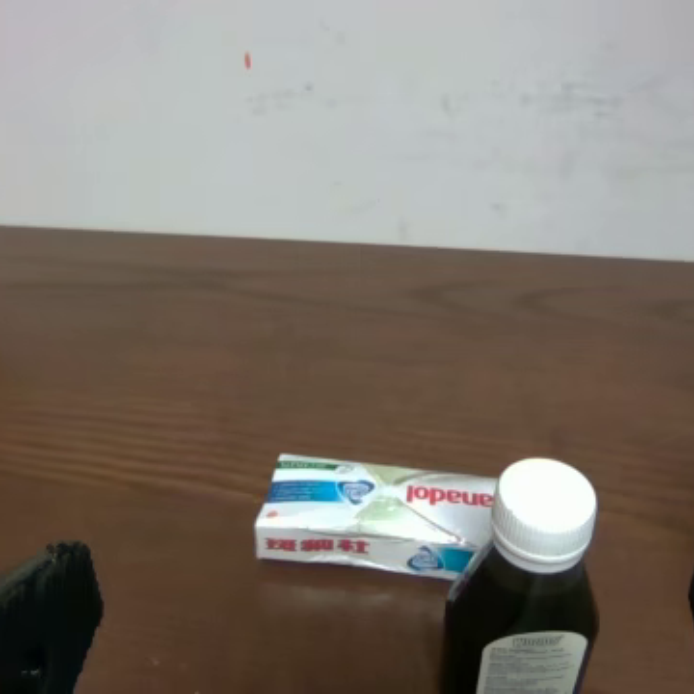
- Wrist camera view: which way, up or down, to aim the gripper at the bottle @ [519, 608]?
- down
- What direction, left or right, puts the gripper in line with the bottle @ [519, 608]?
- right
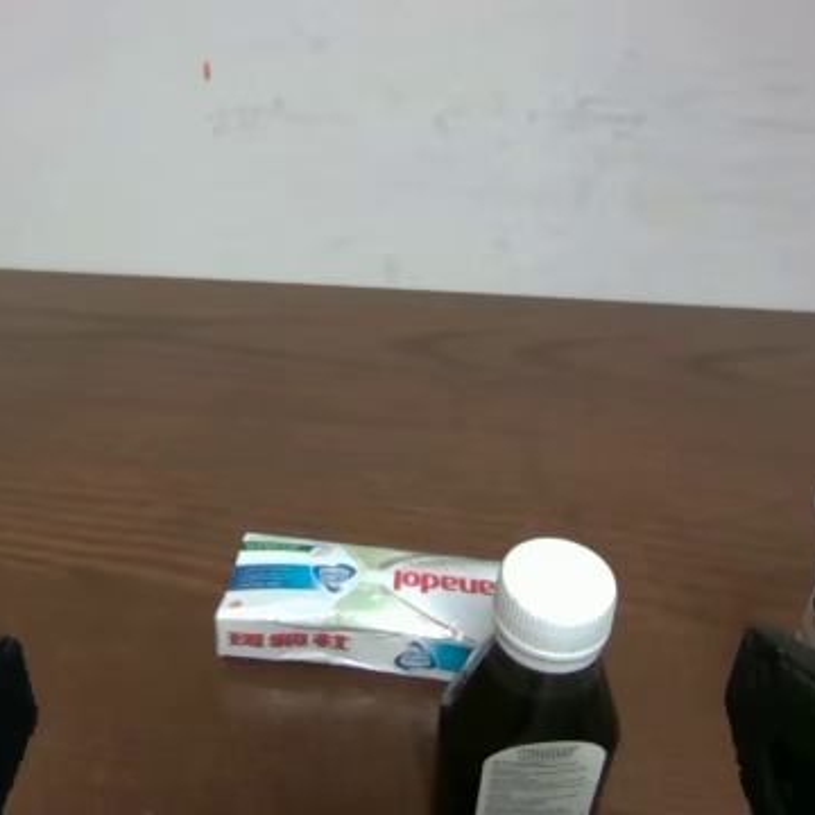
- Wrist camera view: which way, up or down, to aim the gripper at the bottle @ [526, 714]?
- down
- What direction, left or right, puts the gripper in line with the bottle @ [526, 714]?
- right
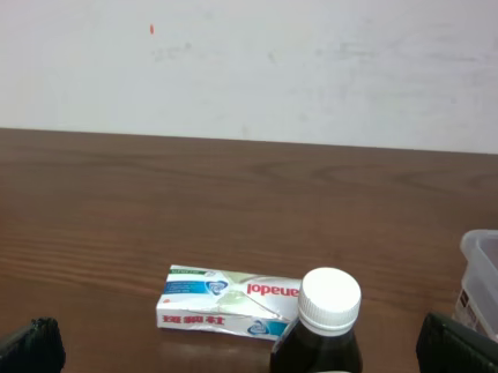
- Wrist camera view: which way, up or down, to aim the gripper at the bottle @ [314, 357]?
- down
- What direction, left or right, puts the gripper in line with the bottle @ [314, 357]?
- right
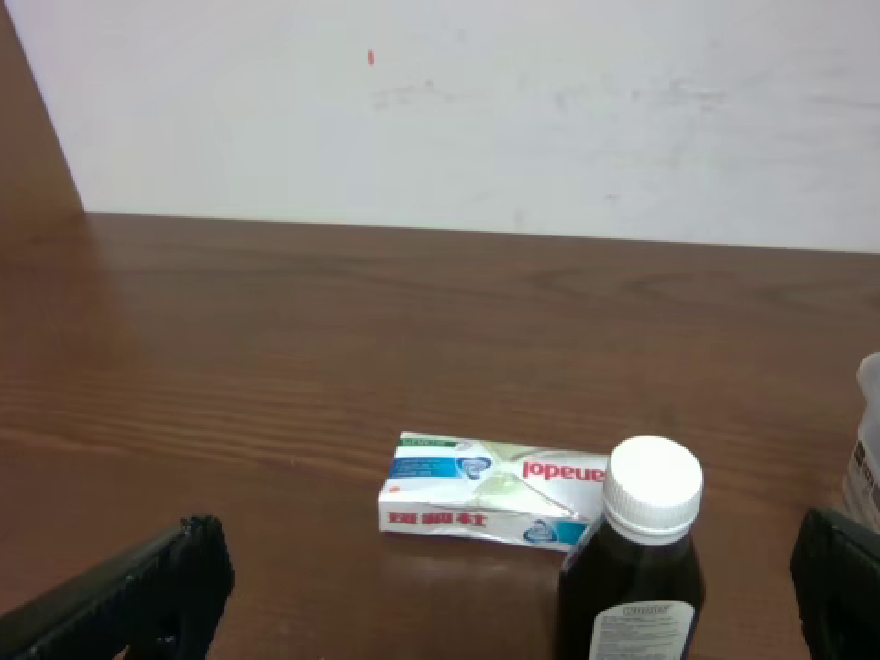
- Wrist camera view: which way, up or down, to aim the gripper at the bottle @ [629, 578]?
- down
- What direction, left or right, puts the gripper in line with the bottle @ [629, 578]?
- right
